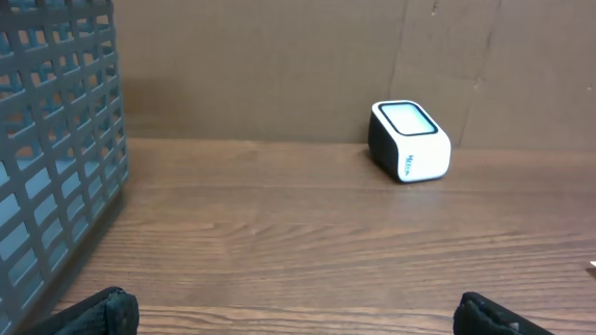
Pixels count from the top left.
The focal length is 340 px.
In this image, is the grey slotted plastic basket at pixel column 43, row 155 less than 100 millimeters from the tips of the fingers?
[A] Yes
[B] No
B
